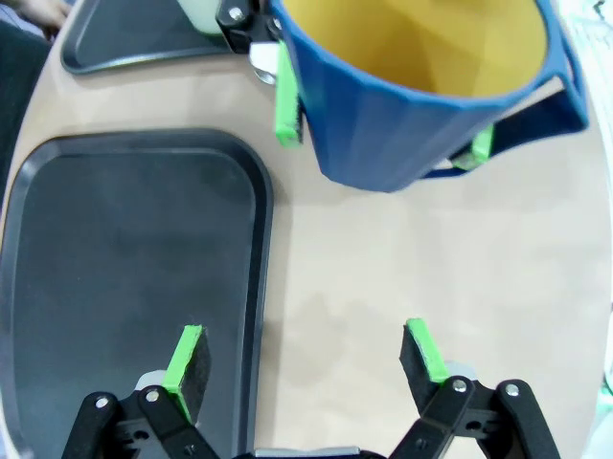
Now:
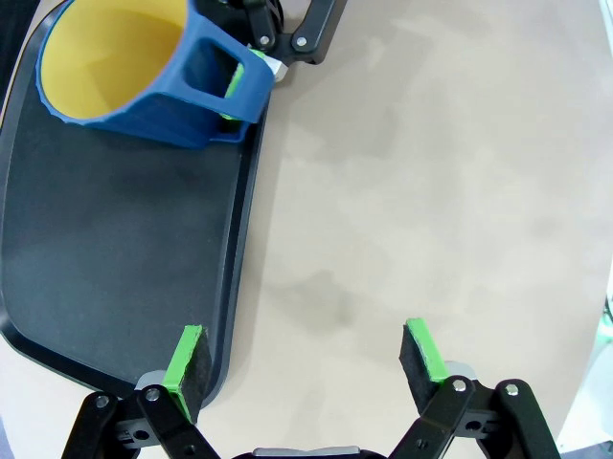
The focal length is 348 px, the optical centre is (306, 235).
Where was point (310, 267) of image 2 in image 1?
[317, 431]
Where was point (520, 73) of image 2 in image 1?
[513, 210]
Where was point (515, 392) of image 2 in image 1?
on the gripper
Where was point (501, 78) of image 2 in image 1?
[494, 222]
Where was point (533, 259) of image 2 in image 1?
hidden
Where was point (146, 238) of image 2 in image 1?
hidden
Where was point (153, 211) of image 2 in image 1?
hidden
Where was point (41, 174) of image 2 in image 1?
[46, 332]
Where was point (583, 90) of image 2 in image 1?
[577, 208]
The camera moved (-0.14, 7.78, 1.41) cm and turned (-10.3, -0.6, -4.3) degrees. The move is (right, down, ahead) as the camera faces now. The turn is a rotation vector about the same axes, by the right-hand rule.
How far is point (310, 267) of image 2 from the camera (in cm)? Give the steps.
Same point in image 1: (317, 431)
Lens distortion: too large to triangulate
Depth ≈ 22.8 cm
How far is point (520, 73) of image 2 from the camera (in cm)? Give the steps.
Same point in image 1: (513, 210)
Lens distortion: too large to triangulate
Depth ≈ 21.4 cm
